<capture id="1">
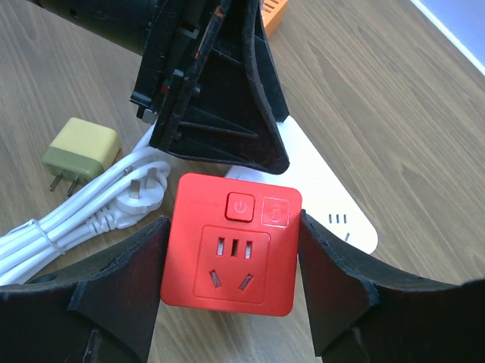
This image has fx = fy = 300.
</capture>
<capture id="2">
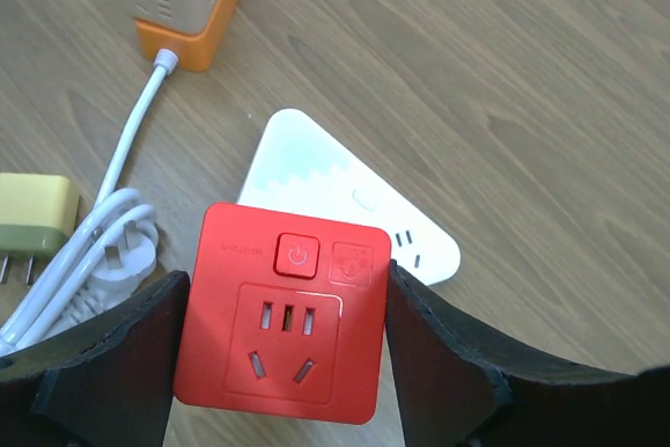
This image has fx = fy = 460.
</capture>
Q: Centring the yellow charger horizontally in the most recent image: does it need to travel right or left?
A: right
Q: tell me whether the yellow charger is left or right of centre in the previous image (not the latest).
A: left
